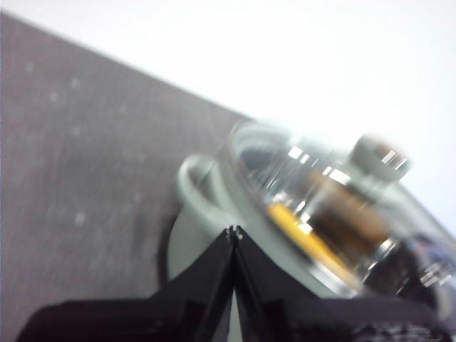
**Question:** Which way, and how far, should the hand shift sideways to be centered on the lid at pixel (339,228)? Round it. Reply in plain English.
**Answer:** The sideways correction needed to align the end effector with the lid at pixel (339,228) is 4 inches right.

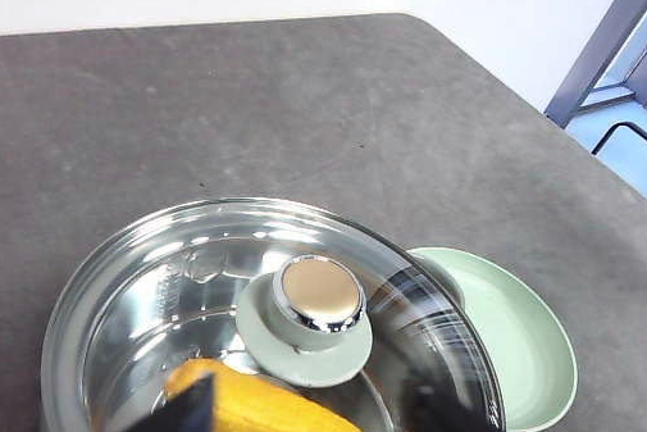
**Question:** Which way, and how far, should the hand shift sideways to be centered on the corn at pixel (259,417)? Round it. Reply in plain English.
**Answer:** The sideways correction needed to align the end effector with the corn at pixel (259,417) is 1 inch left.

